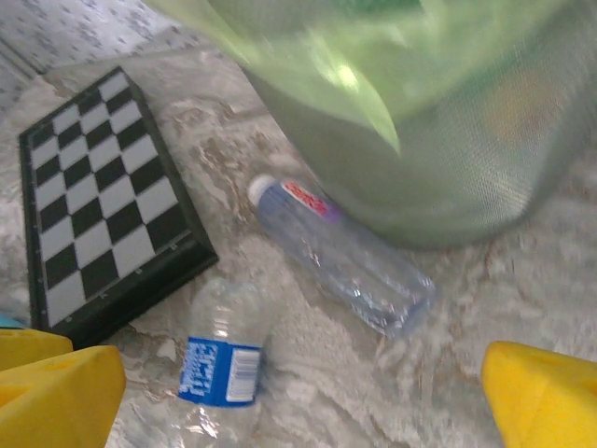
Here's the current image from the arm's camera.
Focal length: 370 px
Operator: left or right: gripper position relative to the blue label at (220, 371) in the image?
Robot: right
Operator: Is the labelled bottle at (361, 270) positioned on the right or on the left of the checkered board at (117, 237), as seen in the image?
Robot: right
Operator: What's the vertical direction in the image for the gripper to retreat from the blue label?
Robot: up
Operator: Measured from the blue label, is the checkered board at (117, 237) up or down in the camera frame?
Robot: up
